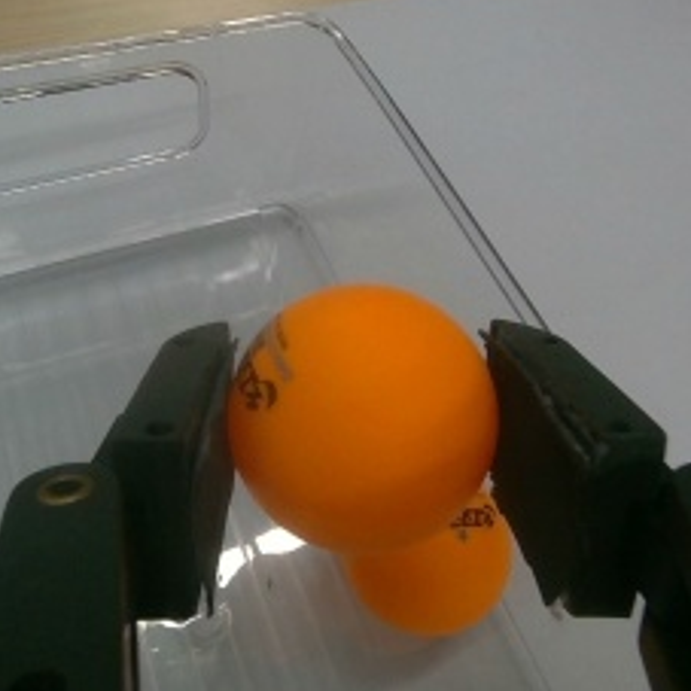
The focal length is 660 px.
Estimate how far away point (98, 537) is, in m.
0.062
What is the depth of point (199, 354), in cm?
9.3
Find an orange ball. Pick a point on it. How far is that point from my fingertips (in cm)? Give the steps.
Where the fingertips would meet: at (352, 378), depth ~ 11.4 cm
Orange ball: at (360, 394), depth ~ 7.4 cm
Ahead = object depth - fingertip depth = 7.4 - 11.4 = -4.0 cm
Right of the fingertips ~ -0.2 cm
Down from the fingertips ~ -0.1 cm
Distance = sqrt(ahead**2 + right**2 + down**2) = sqrt((-4.0)**2 + (-0.2)**2 + (-0.1)**2) = 4.0 cm
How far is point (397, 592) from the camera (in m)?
0.149
